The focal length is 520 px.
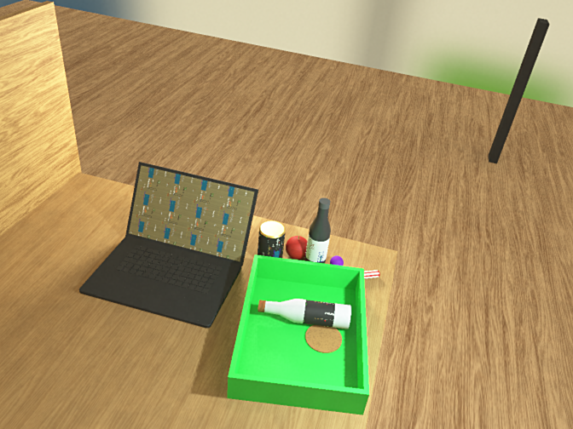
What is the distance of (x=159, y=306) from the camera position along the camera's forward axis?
4.370 feet

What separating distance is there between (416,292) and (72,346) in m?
1.976

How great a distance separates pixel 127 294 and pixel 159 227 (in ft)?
0.786

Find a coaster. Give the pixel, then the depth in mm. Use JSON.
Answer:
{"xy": [323, 339], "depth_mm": 1296}

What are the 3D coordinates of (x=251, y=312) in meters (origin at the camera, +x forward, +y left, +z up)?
(1.352, 0.091, -0.254)

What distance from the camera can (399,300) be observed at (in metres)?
2.736

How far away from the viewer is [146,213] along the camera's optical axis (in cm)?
152.2

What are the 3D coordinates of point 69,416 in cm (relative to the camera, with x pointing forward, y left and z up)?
(108.4, 44.3, -41.4)

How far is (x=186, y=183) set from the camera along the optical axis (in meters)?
1.491

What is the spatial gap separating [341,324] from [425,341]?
1.377 m

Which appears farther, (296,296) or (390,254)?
(390,254)

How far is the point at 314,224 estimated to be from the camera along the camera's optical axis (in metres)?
1.422

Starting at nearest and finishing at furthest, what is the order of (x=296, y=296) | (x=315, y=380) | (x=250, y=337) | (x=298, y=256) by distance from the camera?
(x=315, y=380) → (x=250, y=337) → (x=296, y=296) → (x=298, y=256)

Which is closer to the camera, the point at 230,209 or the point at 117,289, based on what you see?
the point at 117,289

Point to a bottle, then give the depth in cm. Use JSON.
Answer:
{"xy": [309, 311], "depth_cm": 129.6}

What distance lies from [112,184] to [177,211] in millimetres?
391

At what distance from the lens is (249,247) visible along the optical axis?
5.141 feet

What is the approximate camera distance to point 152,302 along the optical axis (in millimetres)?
1339

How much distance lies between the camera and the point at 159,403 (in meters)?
1.125

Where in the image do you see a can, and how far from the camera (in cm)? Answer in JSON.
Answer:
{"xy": [271, 239], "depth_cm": 144.7}
